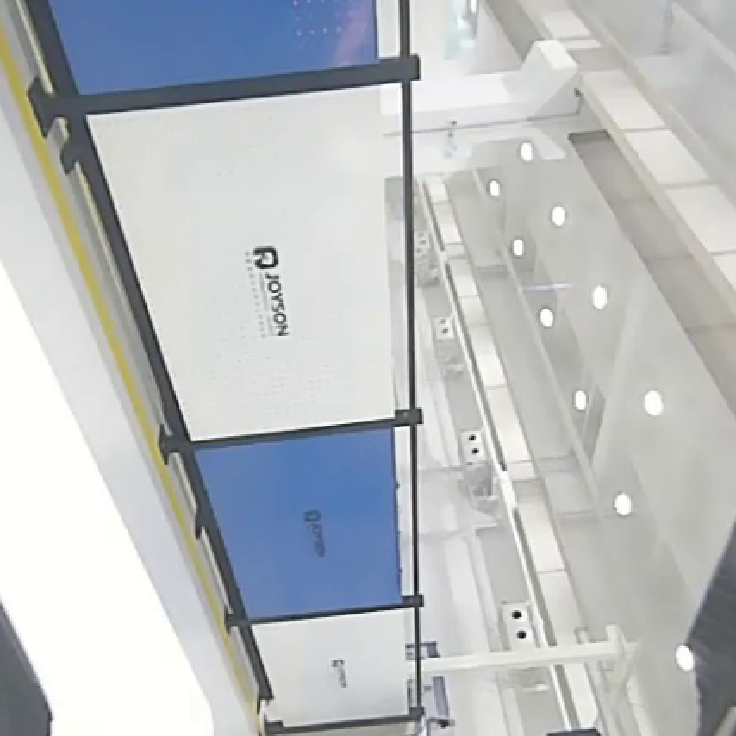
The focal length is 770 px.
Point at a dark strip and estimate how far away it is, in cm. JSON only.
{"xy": [266, 87], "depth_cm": 211.2}
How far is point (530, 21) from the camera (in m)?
6.514
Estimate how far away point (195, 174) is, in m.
2.248
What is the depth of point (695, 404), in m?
5.309
